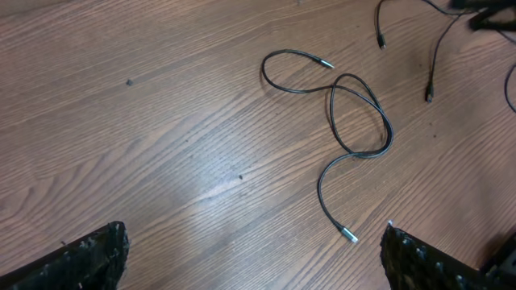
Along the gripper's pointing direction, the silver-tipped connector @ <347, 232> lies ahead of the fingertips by 25.4cm.
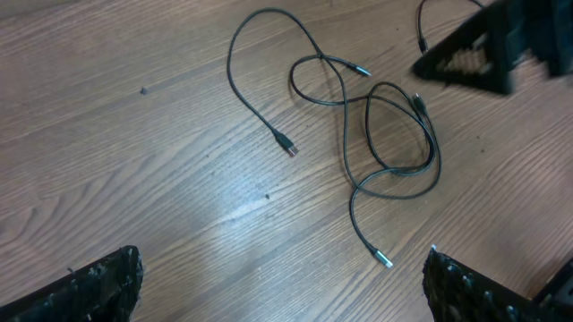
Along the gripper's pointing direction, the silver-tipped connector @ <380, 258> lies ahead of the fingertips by 25.1cm.
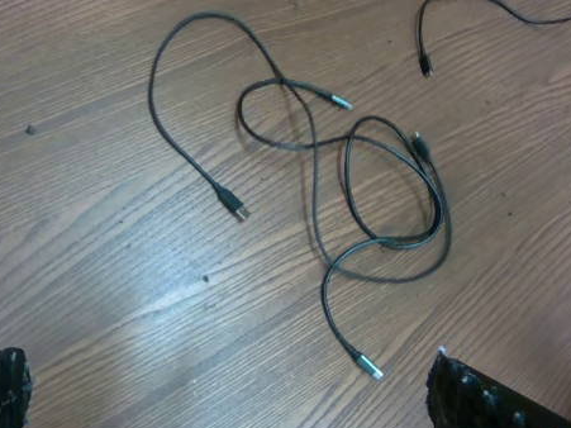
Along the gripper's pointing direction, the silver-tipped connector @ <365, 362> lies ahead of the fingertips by 25.3cm.
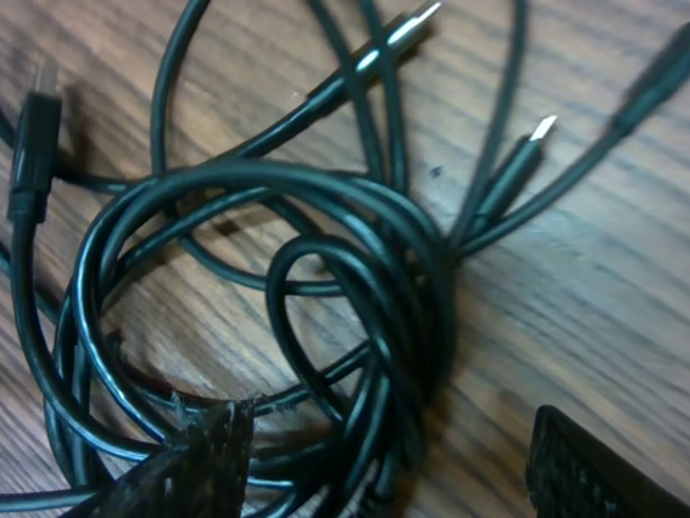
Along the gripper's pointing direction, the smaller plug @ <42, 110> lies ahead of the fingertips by 6.5cm.
